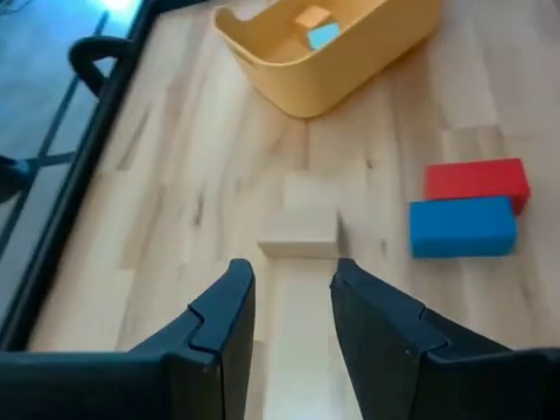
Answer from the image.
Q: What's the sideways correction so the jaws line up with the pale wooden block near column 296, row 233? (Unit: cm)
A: right by 1.8 cm
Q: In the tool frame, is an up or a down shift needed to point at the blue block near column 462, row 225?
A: down
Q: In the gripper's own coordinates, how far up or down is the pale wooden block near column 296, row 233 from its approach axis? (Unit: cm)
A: down by 5.2 cm
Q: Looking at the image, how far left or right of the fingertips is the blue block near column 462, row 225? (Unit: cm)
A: right by 12.1 cm
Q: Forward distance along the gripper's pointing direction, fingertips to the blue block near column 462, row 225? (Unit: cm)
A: 12.7 cm
